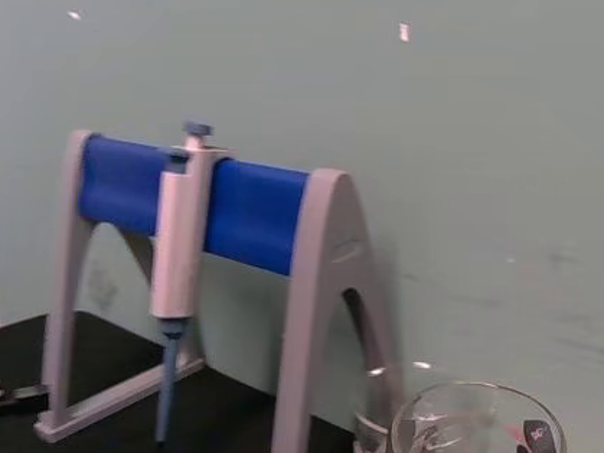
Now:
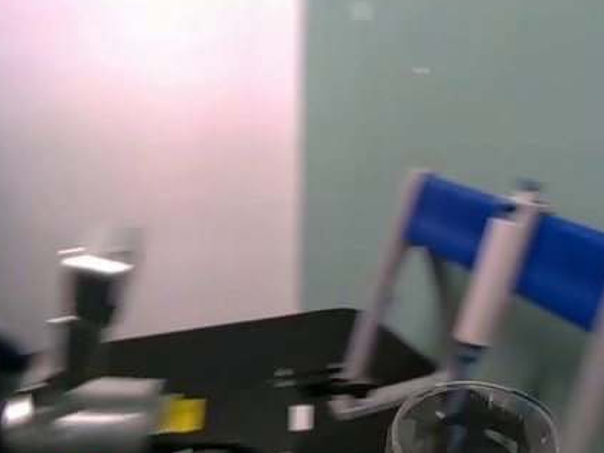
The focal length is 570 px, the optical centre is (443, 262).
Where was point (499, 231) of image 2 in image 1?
[172, 185]
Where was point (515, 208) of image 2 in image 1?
[187, 157]
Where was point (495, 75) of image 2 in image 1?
[158, 14]
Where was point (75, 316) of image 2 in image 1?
out of view
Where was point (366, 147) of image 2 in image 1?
[30, 117]
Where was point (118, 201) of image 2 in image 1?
out of view
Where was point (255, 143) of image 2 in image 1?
out of view
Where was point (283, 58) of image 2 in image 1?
out of view
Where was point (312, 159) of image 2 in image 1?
out of view
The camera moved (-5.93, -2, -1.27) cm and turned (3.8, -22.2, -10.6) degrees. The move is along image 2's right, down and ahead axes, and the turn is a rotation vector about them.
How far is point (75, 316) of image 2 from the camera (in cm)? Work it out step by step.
Same point in image 1: out of view, so can't triangulate
Depth ≈ 28.2 cm
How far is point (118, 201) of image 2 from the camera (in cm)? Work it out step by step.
Same point in image 1: out of view, so can't triangulate
Depth ≈ 96.1 cm
